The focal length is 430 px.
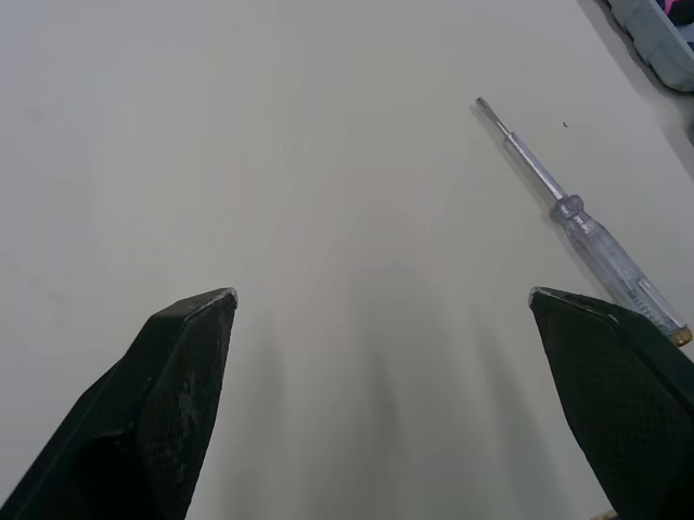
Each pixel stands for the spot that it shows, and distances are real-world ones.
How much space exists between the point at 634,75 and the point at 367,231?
0.185 metres

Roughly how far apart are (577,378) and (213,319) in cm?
7.2

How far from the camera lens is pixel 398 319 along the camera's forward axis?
0.535 feet

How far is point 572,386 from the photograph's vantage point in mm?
84

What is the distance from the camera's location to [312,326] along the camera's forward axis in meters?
0.157

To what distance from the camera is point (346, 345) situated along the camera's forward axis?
0.157 metres

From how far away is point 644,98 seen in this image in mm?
227

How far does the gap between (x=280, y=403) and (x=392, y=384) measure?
40 mm

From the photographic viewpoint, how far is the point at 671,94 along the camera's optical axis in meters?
0.228

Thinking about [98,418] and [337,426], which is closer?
[98,418]

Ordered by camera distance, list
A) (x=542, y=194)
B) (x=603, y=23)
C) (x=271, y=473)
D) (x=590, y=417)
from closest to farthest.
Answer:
(x=590, y=417) → (x=271, y=473) → (x=542, y=194) → (x=603, y=23)

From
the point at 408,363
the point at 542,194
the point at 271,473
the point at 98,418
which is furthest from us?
the point at 542,194

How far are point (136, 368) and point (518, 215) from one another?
0.170m

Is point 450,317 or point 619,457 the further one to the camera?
point 450,317

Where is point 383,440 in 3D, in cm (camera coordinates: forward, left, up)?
(14.5, -1.1, -6.1)

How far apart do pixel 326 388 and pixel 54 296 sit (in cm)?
10.3

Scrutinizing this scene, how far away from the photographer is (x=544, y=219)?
0.189m

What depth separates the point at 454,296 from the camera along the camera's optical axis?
17.0 cm

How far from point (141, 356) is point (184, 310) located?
14 millimetres

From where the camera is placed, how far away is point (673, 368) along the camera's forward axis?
0.202ft

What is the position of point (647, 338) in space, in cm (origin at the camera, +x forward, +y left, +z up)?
(6.8, -4.8, -1.2)

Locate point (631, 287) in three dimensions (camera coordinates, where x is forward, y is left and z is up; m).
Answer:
(0.172, -0.115, -0.011)
